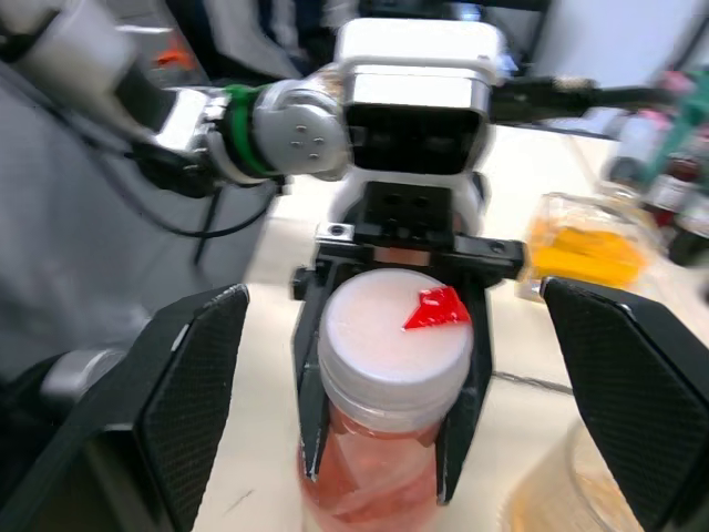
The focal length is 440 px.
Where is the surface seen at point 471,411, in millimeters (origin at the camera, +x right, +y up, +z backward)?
(34, -44, -128)

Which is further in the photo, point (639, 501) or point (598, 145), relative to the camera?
point (598, 145)

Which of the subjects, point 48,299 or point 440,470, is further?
point 48,299

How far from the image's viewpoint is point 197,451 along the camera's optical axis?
2.78 inches

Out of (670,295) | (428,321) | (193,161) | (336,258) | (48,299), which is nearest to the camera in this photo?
(428,321)

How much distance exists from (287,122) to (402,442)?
0.659ft

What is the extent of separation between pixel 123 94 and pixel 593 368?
29.2 cm

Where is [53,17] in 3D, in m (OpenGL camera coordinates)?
(-0.159, 0.129, -0.226)

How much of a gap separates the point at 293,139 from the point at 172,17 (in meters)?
0.74

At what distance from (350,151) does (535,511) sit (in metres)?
0.20

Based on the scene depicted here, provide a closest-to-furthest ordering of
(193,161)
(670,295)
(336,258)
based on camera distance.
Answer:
(336,258) < (193,161) < (670,295)

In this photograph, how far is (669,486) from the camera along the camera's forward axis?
64 millimetres

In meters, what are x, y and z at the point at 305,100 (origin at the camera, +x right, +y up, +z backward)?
(-0.029, 0.093, -0.250)

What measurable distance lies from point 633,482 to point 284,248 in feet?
1.15

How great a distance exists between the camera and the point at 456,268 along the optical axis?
15.5cm

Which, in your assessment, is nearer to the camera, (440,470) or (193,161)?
(440,470)

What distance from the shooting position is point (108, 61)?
251 mm

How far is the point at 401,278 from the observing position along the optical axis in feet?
0.40

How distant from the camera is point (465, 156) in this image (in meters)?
0.14

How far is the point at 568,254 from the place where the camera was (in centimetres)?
35.8

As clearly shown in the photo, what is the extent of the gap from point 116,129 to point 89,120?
16mm

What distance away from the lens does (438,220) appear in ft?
0.51

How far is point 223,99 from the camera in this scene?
0.937 ft
